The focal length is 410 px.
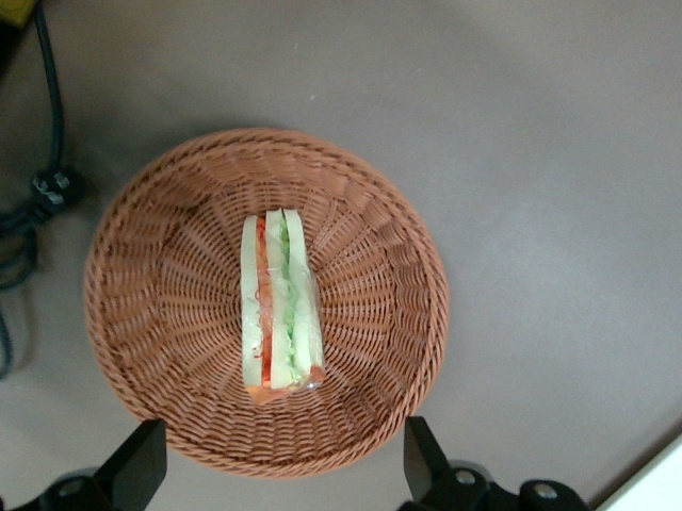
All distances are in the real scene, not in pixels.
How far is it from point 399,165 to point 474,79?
0.093 meters

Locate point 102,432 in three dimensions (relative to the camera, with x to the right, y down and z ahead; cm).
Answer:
(-24.0, 17.2, 40.9)

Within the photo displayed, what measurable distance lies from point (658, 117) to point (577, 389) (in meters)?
0.252

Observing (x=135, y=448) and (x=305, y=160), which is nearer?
(x=135, y=448)

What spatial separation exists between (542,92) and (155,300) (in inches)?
14.97

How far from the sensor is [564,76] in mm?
341

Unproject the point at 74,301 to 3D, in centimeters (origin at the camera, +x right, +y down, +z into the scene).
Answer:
(-25.1, 3.8, 38.2)

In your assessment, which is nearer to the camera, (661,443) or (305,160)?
(305,160)

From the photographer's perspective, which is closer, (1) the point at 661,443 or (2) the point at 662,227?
(2) the point at 662,227

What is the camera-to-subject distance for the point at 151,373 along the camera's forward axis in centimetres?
36.1

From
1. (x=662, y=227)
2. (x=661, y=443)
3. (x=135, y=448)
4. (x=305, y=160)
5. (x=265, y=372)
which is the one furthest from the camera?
(x=661, y=443)

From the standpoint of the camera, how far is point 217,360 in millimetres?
375

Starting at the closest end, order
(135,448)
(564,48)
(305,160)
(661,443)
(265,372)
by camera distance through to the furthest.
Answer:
(135,448) < (265,372) < (305,160) < (564,48) < (661,443)

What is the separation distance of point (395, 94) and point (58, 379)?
0.413 meters

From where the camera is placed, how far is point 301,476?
35.5cm

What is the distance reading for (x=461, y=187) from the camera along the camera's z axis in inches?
14.16

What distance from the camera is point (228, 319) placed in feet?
1.209

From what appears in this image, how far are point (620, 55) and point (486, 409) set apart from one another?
33.1 cm

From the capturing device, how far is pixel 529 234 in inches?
14.44

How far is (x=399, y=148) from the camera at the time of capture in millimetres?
354

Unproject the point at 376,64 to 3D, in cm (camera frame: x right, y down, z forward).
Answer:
(2.7, -16.3, 34.1)

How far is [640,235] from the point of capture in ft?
1.200

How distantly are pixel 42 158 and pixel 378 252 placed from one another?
0.994ft
